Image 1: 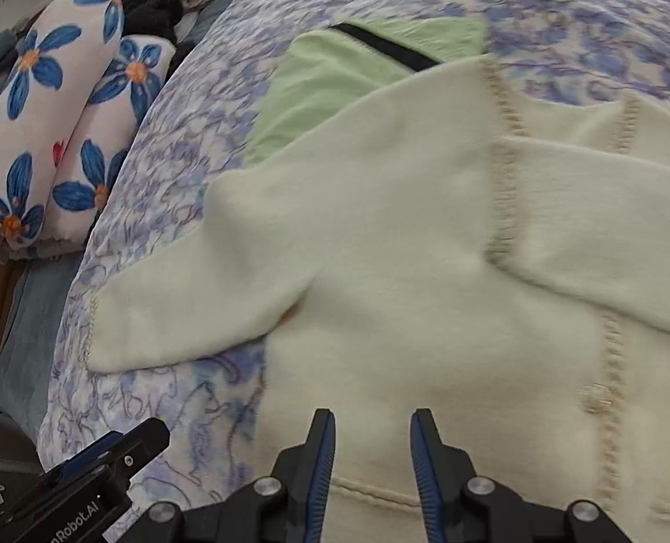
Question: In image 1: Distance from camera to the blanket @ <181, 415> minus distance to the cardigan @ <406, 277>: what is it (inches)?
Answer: 2.6

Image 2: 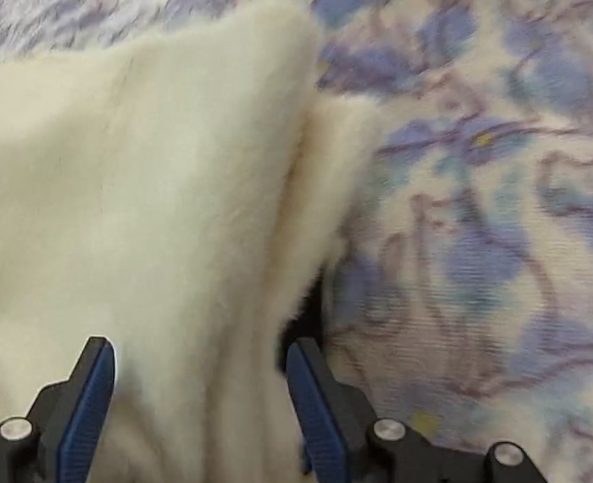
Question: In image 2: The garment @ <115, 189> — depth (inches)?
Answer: 7.4

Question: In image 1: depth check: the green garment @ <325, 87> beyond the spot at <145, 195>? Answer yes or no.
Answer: No

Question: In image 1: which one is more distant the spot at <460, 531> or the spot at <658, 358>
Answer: spot at <658, 358>

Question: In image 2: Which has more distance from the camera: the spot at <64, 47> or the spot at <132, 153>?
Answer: spot at <64, 47>

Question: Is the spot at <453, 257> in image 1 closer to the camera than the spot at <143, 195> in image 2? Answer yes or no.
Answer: No

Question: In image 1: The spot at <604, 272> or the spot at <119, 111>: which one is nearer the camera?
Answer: spot at <604, 272>

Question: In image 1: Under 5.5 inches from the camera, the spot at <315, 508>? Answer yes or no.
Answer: Yes

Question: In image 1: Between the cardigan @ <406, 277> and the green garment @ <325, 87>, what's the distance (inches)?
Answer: 10.1

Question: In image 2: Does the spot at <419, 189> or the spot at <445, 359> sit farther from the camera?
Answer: spot at <419, 189>

